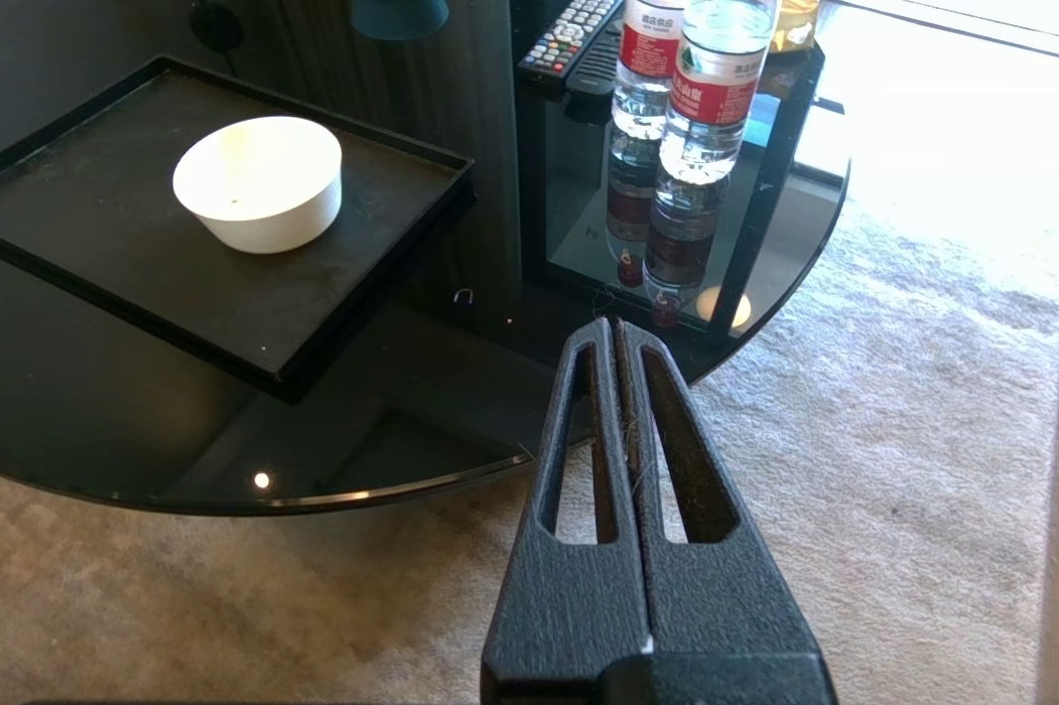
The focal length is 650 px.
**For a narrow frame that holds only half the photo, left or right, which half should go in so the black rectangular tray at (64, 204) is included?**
left

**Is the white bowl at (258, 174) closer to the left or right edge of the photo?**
left

